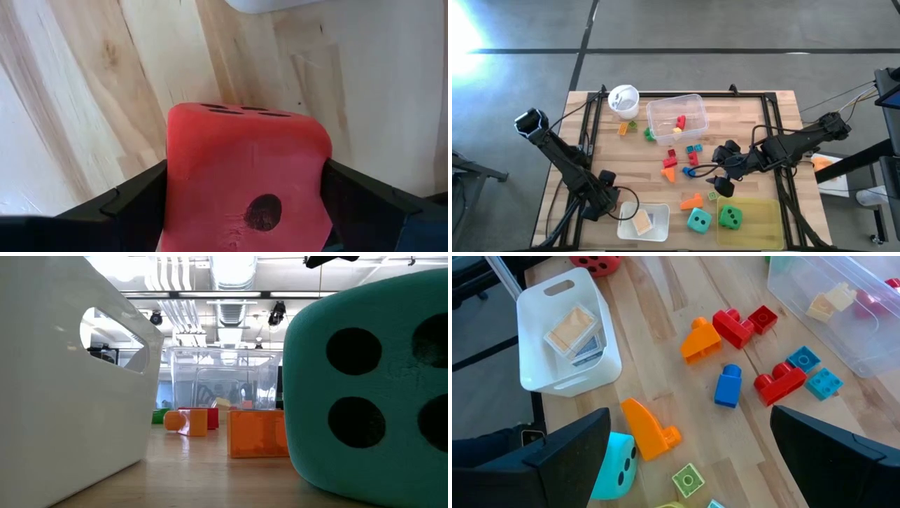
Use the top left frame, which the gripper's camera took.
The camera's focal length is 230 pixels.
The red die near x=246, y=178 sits 24 mm from the gripper's fingertips.
